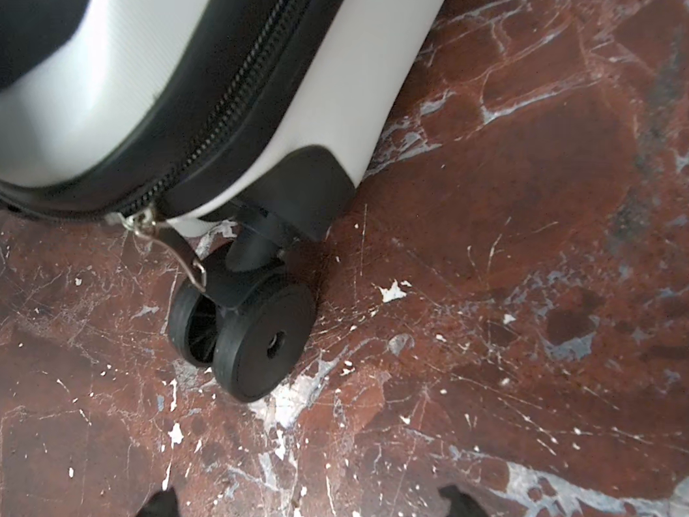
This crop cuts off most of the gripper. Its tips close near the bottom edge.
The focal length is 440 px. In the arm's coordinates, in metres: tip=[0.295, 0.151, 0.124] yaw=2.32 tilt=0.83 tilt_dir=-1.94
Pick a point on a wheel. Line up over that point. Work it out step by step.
Wheel: pixel (262, 337)
Where the gripper would land: (411, 445)
Error right in the picture ≈ -0.049 m
Error up in the picture ≈ 0.043 m
Picture right, in the arm's axes = (cos(yaw), sin(yaw)) = (cos(2.32), sin(2.32)) = (-0.681, 0.732)
Picture up, in the arm's axes = (-sin(yaw), cos(yaw)) = (-0.732, -0.681)
Move = error right * picture right + error up * picture up = -0.049 * (-0.681, 0.732) + 0.043 * (-0.732, -0.681) = (0.002, -0.065) m
New position = tip + move = (0.295, 0.151) + (0.002, -0.065) = (0.297, 0.086) m
Distance to move = sqrt(0.002^2 + (-0.065)^2) = 0.065 m
Already lined up (within 0.02 m)? 0.065 >= 0.02, so no
